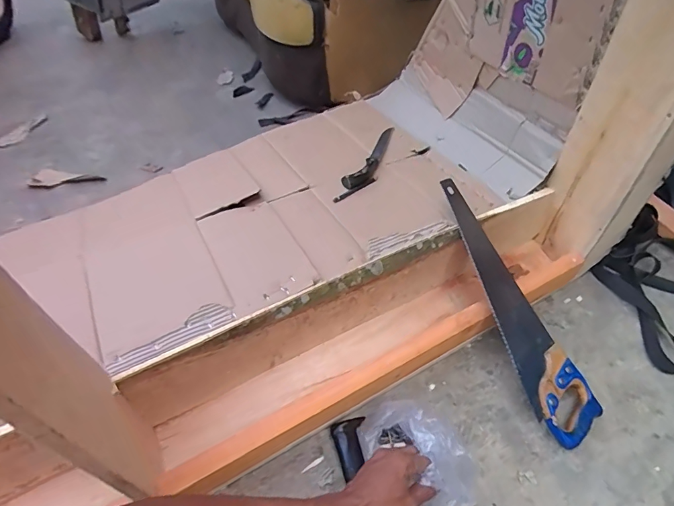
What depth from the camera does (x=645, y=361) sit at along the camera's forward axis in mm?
709

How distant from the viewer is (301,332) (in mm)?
689

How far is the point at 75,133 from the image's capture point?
121.1cm

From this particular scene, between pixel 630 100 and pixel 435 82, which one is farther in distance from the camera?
pixel 435 82

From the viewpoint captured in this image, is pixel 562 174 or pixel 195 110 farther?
pixel 195 110

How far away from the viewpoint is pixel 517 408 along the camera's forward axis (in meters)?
0.67

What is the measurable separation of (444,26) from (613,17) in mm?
417

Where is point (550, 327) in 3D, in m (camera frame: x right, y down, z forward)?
(0.424, 0.148, 0.775)

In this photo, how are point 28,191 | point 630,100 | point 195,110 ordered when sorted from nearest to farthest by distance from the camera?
point 630,100 < point 28,191 < point 195,110

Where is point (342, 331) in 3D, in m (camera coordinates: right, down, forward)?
(0.014, 0.145, 0.761)

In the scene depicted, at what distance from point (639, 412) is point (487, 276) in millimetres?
345

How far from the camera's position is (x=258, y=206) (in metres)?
0.83

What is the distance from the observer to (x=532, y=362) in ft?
2.14

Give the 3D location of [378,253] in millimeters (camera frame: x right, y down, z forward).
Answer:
(75, 0, 717)

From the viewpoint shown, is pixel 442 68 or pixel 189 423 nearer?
pixel 189 423

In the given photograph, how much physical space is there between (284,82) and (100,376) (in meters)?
1.15

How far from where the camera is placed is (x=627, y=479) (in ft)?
1.90

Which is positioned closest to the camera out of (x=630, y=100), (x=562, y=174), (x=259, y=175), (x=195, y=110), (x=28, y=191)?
(x=630, y=100)

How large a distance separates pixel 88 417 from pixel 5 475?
19.6 cm

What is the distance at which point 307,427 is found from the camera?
0.63 meters

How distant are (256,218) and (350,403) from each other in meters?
0.39

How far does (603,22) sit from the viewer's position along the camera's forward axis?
0.61 metres

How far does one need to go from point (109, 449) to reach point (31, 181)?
2.838ft
